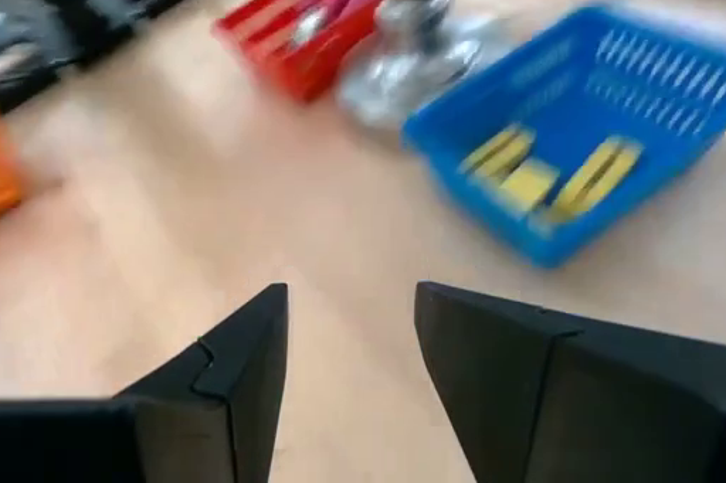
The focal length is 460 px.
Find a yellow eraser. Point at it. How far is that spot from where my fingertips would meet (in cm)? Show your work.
Where the fingertips would meet: at (359, 306), depth ≈ 10.9 cm
Yellow eraser: at (525, 187), depth ≈ 25.9 cm
Forward = object depth - fingertip depth = 25.9 - 10.9 = 15.0 cm
Right of the fingertips ≈ 10.8 cm
Down from the fingertips ≈ -4.1 cm
Total distance = √(forward² + right² + down²) = √(15.0² + 10.8² + (-4.1)²) = 18.9 cm
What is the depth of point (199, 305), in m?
0.31
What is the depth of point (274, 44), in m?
0.45
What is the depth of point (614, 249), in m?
0.25
